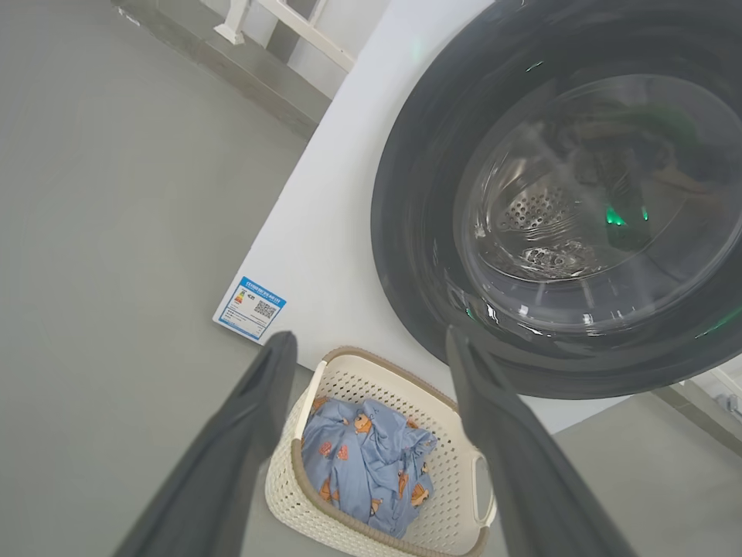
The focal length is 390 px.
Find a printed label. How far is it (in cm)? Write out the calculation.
Location: (253, 306)
Edge pixels: (231, 298), (270, 322)
Span in the image = sqrt((270 - 231)^2 + (322 - 298)^2) = 46 px
Physical span: about 6.1 cm
Depth = focal length * physical span / span in the image = 390 * 6.1 / 46 = 51.7 cm
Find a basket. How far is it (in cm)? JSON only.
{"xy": [356, 376], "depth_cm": 54.7}
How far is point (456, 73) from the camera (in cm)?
30.4
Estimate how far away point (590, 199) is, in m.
0.431
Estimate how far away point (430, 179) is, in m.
0.361
